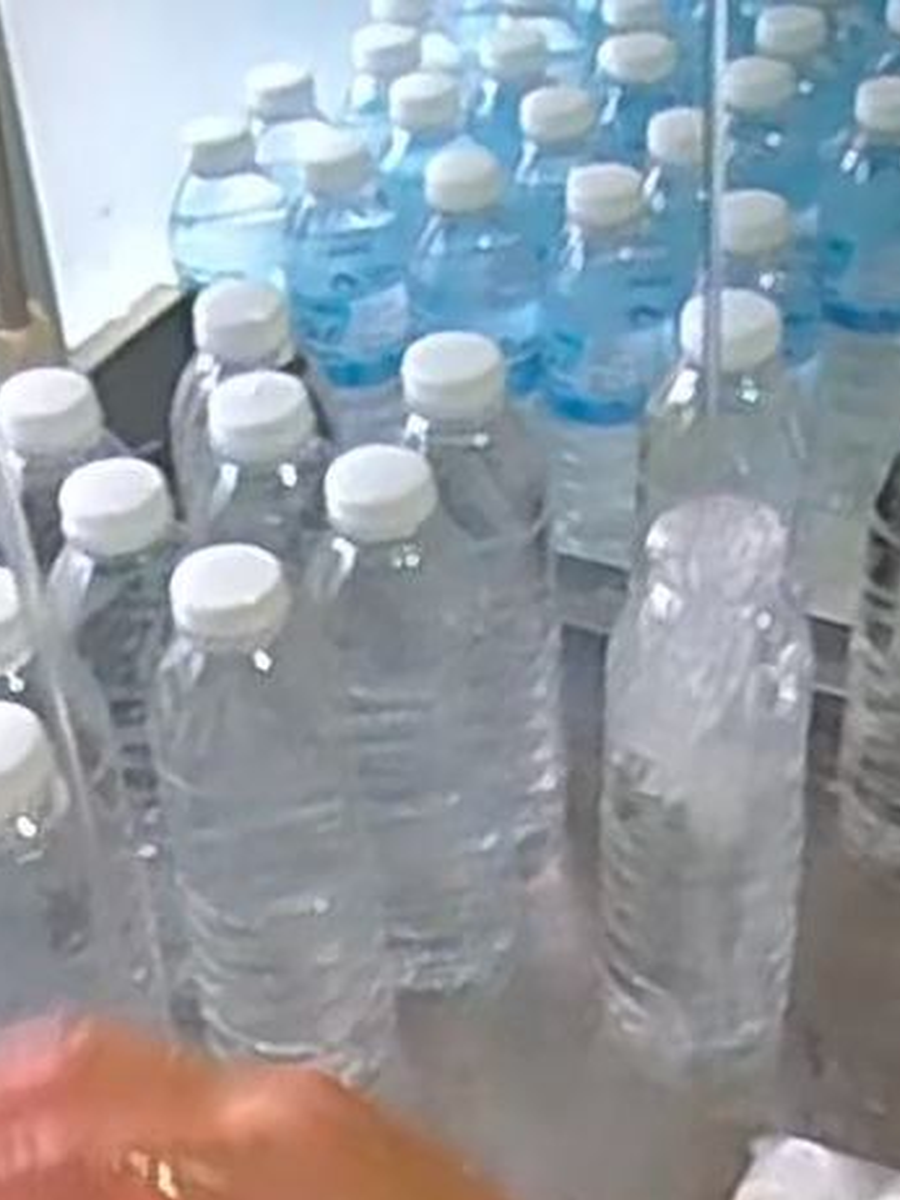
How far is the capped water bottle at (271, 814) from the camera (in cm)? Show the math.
Edges: (219, 544), (301, 1064)
Real size ≈ 16.0 cm
Apparent size = √((301 - 219)² + (1064 - 544)²) = 526 px
Focal length ≈ 1980 px
Depth = focal length × real size / apparent size = 1980 × 16.0 / 526 = 60.2 cm
